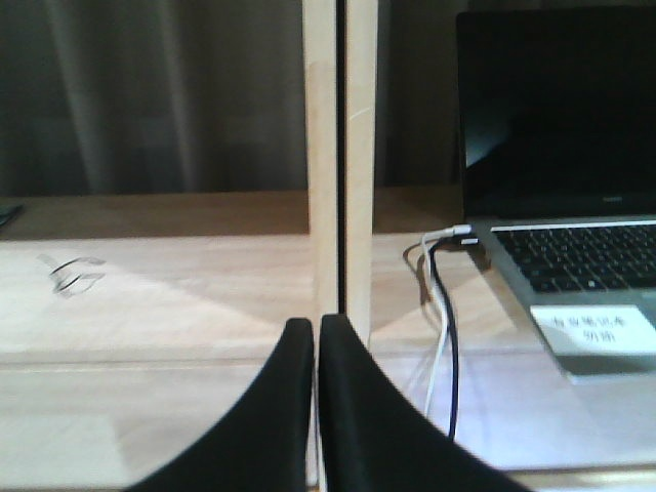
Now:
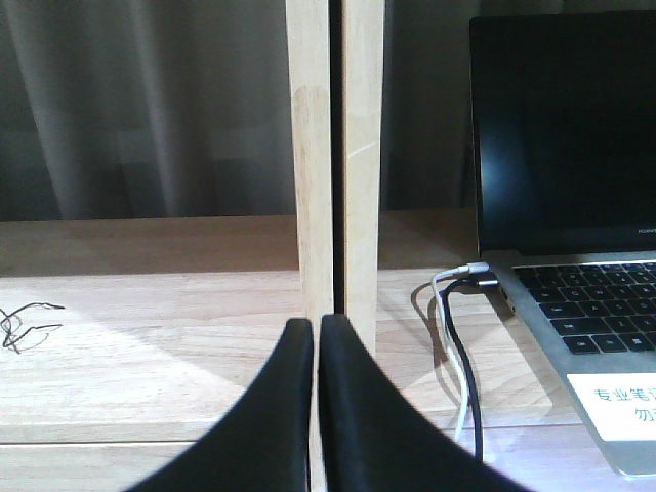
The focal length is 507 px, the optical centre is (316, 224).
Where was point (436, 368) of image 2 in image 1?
[421, 306]
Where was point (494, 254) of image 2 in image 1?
[476, 219]
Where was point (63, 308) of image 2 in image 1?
[103, 262]
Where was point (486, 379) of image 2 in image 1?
[463, 314]
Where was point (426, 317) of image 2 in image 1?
[415, 269]
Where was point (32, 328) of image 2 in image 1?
[79, 277]
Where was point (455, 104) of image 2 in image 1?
[447, 91]
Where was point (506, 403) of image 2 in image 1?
[479, 330]
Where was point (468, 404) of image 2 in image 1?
[448, 332]
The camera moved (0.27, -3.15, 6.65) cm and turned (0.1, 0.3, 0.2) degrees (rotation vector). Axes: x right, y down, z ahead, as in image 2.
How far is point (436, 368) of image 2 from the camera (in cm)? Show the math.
Same point in image 1: (421, 306)
Lens distortion: small
With the camera's turn undone = (421, 306) rotated by (-0.1, -0.3, -0.2) degrees = (419, 306)
Parallax in y = 306 - 368 = -62 px
Pixels from centre = 306 - 224 = 82 px
Depth = (focal length * move down - pixels from centre * move ahead) / parallax = (507 * (-3.15) - 82 * 6.65) / (-62) = (-1597.05 - 545.3) / (-62) = -2142.35 / (-62) = 34.6 cm
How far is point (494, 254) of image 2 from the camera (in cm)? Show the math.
Same point in image 1: (476, 219)
Lens distortion: small
With the camera's turn undone = (476, 219) rotated by (-0.1, -0.3, -0.2) degrees = (473, 219)
Parallax in y = 219 - 254 = -35 px
Pixels from centre = 219 - 224 = -5 px
Depth = (focal length * move down - pixels from centre * move ahead) / parallax = (507 * (-3.15) - (-5) * 6.65) / (-35) = (-1597.05 - (-33.25)) / (-35) = -1563.8 / (-35) = 44.7 cm
